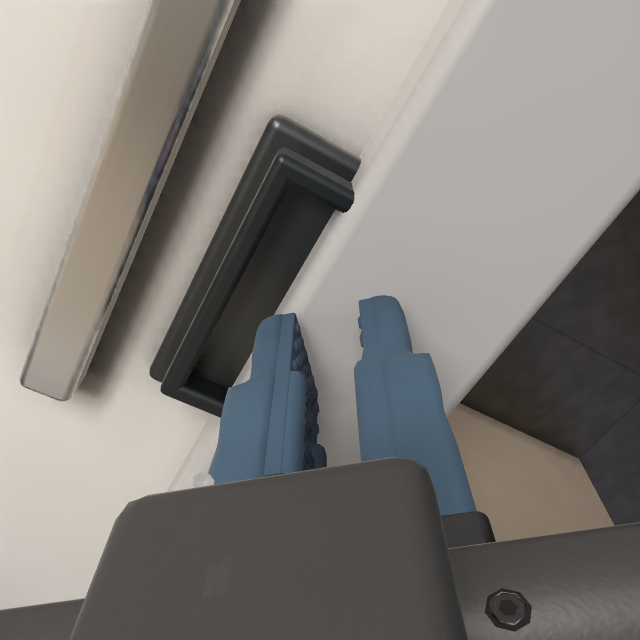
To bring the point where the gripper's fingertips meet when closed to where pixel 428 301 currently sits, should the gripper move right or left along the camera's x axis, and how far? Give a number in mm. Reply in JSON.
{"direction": "right", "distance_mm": 24}

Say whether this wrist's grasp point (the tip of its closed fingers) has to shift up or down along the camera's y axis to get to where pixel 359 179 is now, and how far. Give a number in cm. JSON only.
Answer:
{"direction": "up", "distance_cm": 4.2}

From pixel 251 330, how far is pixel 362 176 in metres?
0.057

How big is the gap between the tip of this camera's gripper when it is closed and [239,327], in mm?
31

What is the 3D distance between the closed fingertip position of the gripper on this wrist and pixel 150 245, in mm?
61

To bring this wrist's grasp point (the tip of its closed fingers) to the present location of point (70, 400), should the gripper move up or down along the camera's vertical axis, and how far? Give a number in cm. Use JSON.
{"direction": "down", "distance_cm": 1.9}

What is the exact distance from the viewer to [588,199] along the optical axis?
0.136m

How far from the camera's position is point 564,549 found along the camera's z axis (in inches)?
2.62

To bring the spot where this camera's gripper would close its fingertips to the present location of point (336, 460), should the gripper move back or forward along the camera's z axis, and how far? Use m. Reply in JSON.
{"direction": "forward", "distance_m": 0.021}

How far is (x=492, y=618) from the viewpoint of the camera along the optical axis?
6.2 centimetres

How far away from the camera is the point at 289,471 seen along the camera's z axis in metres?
0.102

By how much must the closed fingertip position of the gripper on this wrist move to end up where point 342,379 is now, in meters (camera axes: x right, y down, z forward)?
(0.002, 0.009, 0.005)

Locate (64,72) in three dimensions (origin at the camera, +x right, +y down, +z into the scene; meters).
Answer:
(-0.063, -0.061, 0.142)

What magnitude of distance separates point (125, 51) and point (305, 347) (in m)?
0.086

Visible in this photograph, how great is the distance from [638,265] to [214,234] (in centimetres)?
119.6

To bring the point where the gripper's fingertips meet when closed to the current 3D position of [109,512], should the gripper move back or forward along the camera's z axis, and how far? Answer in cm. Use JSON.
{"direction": "forward", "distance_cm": 6.2}

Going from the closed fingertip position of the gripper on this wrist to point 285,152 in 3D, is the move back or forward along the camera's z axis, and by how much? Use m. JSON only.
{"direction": "back", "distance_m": 0.021}

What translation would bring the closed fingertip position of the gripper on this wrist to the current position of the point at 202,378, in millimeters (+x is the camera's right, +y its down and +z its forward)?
(-40, 10, 18)

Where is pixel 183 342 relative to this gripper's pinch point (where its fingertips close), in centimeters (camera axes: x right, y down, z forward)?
(-4.3, -0.2, 0.3)

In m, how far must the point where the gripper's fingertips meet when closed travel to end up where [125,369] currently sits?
0.074
